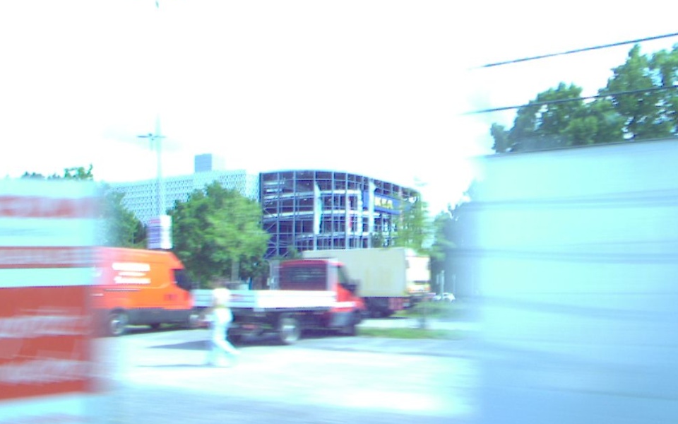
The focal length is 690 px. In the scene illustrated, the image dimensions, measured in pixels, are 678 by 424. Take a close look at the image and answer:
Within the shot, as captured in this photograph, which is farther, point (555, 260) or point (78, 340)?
point (78, 340)

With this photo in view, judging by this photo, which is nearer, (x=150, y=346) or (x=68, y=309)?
(x=68, y=309)

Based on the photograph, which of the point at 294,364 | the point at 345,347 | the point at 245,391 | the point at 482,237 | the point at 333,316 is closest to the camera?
the point at 482,237

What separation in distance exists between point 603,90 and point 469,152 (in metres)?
0.62

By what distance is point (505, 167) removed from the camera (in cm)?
316

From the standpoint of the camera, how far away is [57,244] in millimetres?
3269

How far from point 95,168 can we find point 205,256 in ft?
111

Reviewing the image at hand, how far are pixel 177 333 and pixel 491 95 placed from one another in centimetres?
1951

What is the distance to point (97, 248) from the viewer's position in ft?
11.1

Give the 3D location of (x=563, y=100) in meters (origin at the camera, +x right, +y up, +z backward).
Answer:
(0.97, 0.46, -3.05)

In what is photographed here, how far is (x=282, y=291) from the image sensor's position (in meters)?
20.6

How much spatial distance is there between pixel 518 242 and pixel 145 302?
19860mm

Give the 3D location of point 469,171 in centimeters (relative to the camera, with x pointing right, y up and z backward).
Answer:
(60, 17, -323)

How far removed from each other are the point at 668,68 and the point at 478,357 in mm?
1386

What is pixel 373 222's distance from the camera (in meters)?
67.7

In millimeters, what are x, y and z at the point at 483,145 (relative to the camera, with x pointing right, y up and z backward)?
(724, 315, -3515)

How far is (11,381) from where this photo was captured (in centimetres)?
315

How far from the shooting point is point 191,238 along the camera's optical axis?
47.5 meters

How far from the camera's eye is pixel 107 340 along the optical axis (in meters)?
3.38

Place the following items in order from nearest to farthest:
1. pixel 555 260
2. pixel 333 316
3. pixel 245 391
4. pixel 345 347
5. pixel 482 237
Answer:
pixel 555 260 → pixel 482 237 → pixel 245 391 → pixel 345 347 → pixel 333 316

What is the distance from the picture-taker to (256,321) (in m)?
17.4

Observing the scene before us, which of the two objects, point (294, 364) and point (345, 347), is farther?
point (345, 347)

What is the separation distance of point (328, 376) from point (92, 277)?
865 cm
